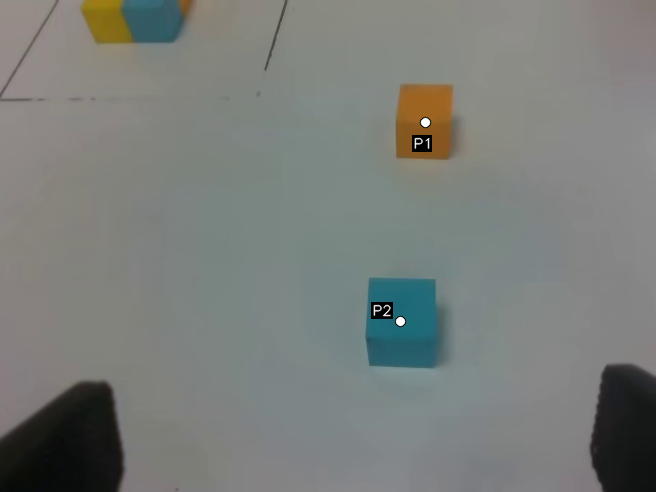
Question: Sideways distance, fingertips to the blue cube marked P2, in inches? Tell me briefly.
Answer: 1.7 inches to the right.

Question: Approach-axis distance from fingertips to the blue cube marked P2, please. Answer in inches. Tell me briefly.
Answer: 8.4 inches.

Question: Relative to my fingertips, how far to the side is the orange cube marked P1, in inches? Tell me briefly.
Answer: It's 3.1 inches to the right.

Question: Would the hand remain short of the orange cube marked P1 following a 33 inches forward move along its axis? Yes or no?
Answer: No

